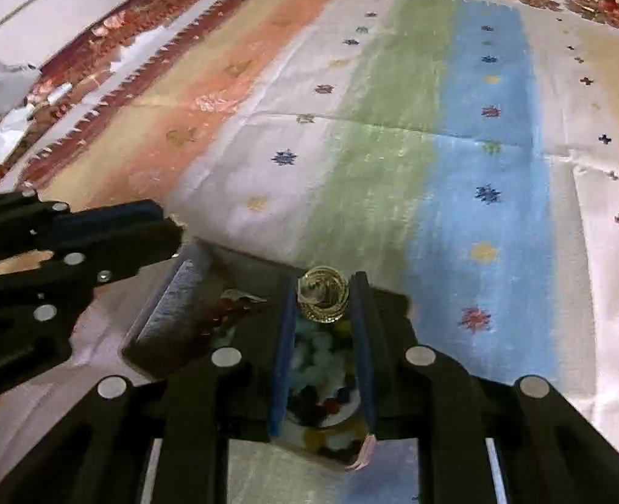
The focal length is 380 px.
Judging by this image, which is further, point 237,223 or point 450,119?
point 450,119

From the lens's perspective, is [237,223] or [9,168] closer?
[237,223]

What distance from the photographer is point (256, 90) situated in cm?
42.0

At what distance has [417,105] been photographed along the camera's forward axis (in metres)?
0.367

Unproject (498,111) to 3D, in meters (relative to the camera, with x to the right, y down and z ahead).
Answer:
(0.203, -0.145, 0.343)

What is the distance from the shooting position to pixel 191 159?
36.5 centimetres

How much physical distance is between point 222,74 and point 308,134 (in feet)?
0.625

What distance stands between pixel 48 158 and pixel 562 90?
671mm

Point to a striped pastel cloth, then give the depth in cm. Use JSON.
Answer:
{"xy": [478, 143], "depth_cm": 32.4}

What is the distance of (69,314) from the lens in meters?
0.100

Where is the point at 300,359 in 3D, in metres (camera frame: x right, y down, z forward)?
(-0.006, 0.065, 0.222)

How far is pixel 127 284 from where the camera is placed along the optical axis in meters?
0.285

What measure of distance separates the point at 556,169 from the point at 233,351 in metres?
0.339

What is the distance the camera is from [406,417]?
0.071 metres

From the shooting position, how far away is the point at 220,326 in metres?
0.254

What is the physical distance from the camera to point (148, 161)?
0.372 m

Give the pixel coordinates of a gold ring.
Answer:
(324, 291)

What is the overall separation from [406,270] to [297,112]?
0.721 ft

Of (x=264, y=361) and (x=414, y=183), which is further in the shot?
(x=414, y=183)
